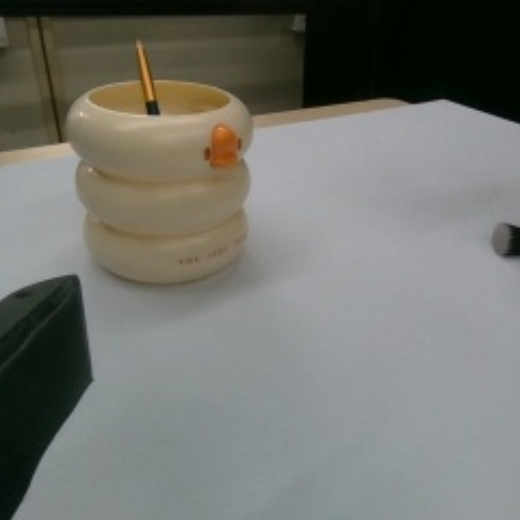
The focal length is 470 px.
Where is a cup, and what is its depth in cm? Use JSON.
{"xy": [161, 180], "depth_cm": 24.0}
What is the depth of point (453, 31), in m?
1.228
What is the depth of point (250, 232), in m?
0.338
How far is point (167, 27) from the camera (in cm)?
152.2
